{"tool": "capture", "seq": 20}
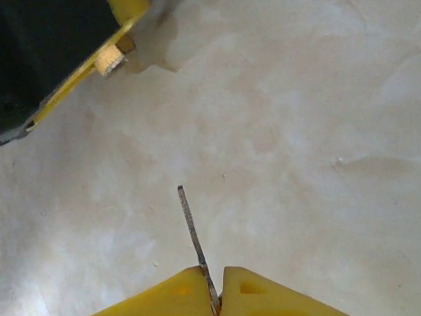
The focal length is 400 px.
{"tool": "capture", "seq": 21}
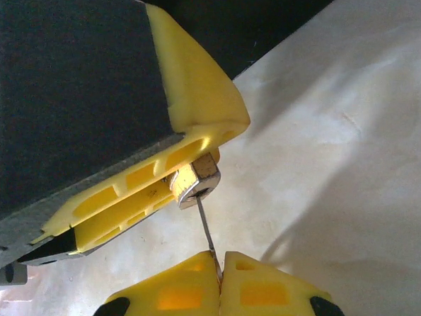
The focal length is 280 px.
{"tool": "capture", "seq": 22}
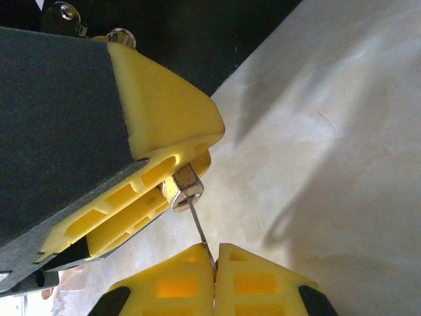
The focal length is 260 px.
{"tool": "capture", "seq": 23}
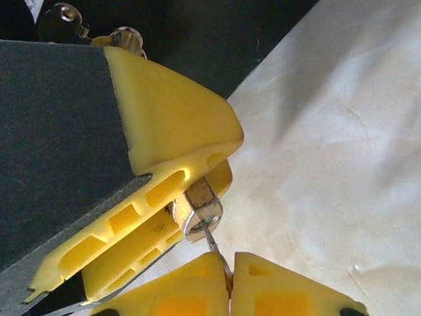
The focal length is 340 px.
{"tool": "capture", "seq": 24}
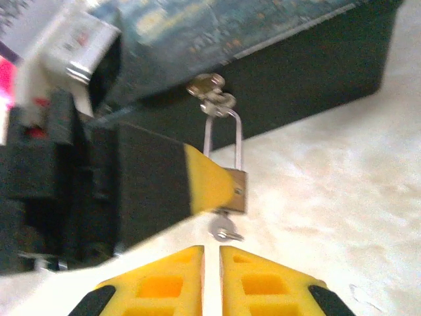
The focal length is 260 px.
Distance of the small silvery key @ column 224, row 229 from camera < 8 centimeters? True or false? False.
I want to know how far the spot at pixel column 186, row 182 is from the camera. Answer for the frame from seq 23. About 8.7 centimeters.
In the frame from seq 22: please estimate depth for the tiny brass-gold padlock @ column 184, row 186 About 8.0 centimeters.
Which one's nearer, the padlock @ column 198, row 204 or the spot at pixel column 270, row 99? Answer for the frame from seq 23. The padlock @ column 198, row 204.
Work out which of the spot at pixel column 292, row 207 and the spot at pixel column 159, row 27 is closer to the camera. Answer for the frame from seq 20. The spot at pixel column 292, row 207.
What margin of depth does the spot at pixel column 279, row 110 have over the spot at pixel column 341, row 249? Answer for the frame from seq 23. About 3.5 centimeters.
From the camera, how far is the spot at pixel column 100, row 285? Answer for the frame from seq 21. About 16.9 centimeters.
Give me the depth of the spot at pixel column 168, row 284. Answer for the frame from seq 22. About 7.1 centimeters.
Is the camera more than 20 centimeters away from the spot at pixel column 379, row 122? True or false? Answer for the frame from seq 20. False.
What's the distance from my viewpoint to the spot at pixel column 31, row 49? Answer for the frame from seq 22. About 6.2 centimeters.
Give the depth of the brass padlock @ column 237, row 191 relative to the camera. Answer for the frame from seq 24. About 15.1 centimeters.
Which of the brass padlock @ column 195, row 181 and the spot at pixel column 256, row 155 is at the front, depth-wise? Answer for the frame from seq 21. The brass padlock @ column 195, row 181.
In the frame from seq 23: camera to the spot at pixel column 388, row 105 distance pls About 9.6 centimeters.
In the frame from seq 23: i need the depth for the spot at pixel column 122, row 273 About 11.1 centimeters.
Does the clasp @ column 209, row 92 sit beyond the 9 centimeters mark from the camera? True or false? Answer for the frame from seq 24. True.
